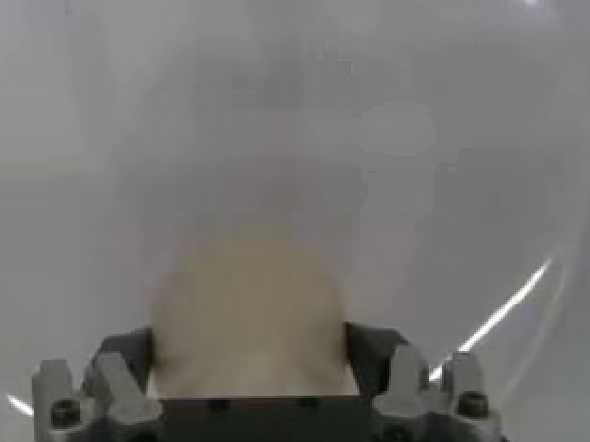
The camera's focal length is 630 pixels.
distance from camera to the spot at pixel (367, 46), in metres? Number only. 0.278
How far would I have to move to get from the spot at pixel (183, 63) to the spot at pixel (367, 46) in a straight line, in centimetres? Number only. 8.1
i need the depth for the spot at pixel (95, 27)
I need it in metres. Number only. 0.260
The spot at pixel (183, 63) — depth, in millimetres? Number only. 267
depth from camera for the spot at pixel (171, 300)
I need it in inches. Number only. 9.0
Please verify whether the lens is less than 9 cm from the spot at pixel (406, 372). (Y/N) N
